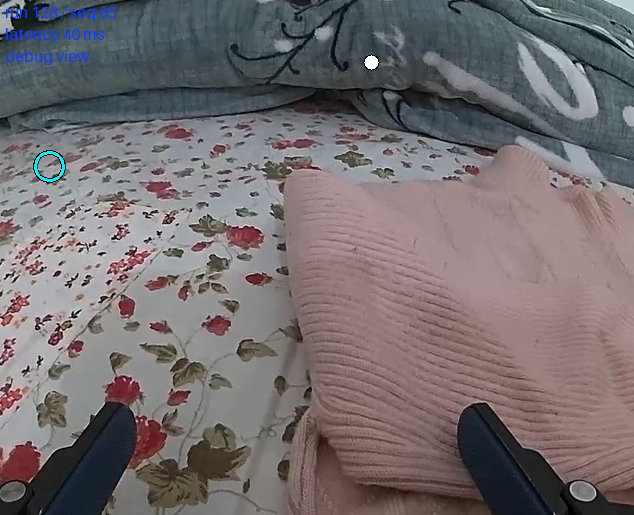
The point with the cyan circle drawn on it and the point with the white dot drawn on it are 29.0 centimetres apart.
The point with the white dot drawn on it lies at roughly 30.9 centimetres from the camera.
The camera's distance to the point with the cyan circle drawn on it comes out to 28.9 centimetres.
